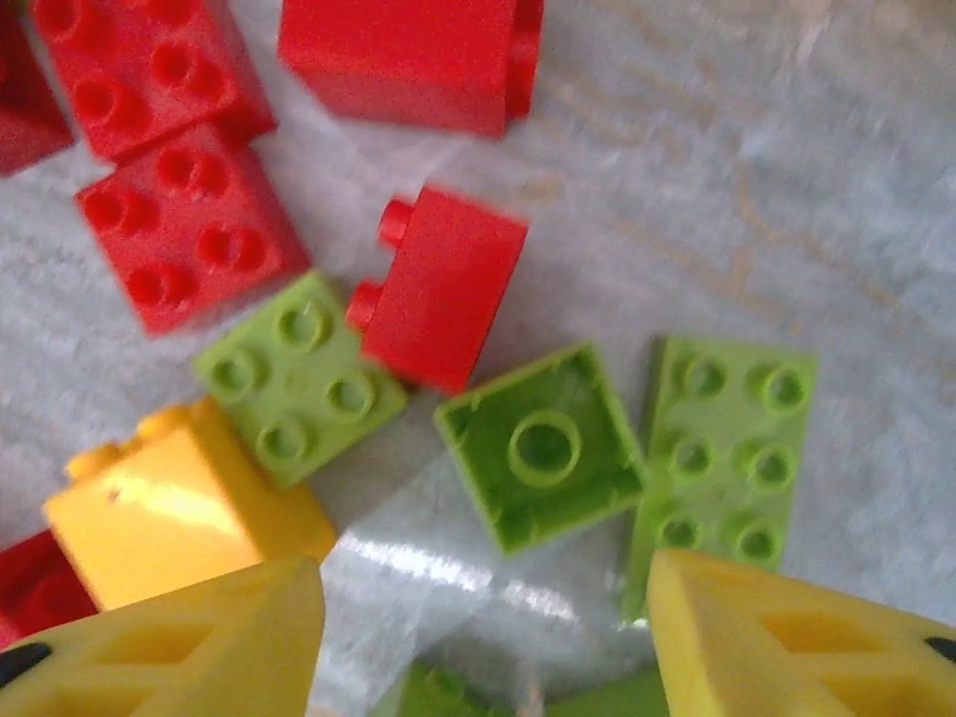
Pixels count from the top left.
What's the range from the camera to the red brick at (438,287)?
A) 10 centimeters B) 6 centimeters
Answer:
A
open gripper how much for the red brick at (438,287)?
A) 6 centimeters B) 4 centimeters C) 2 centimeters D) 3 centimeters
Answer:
C
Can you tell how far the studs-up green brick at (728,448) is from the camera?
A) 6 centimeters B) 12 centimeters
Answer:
B
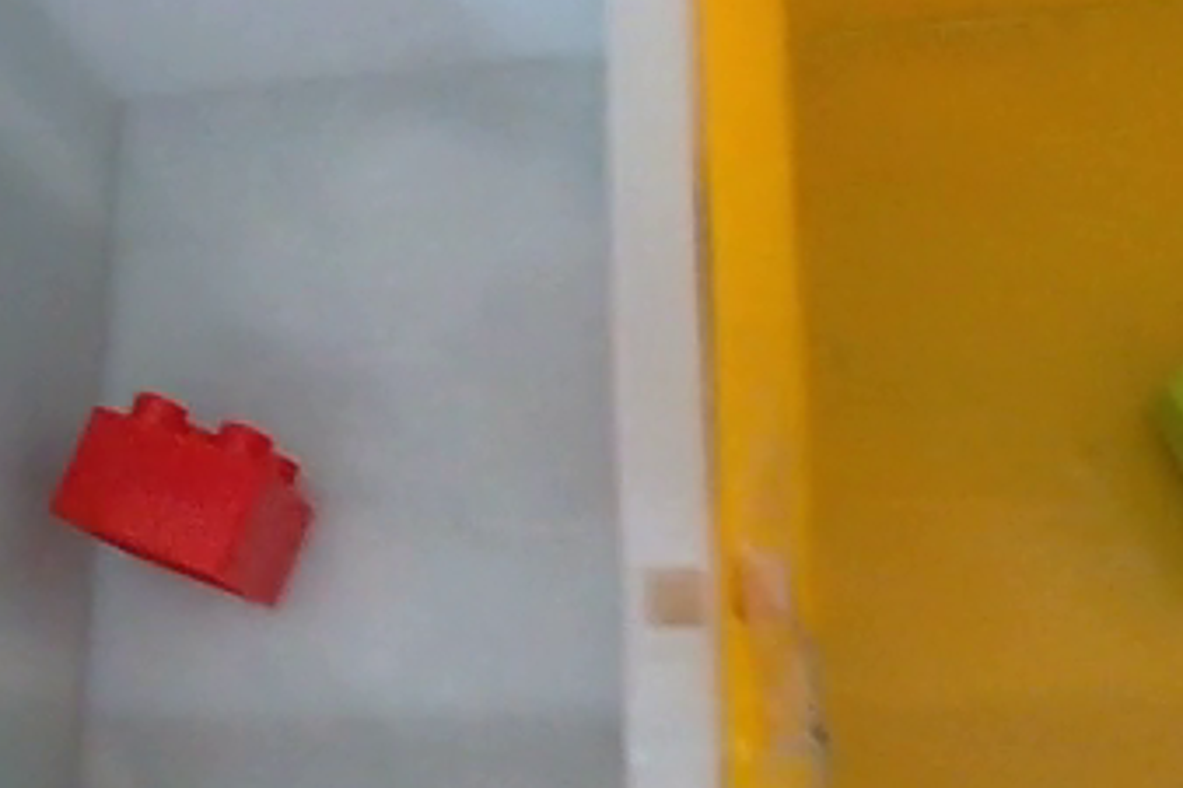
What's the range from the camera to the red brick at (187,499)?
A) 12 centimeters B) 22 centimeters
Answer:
B
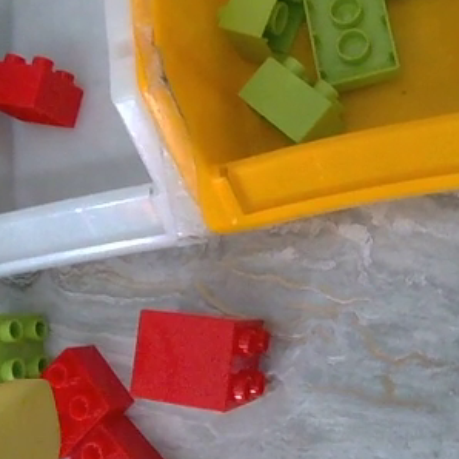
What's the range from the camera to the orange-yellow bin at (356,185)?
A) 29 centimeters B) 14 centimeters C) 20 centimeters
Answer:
C
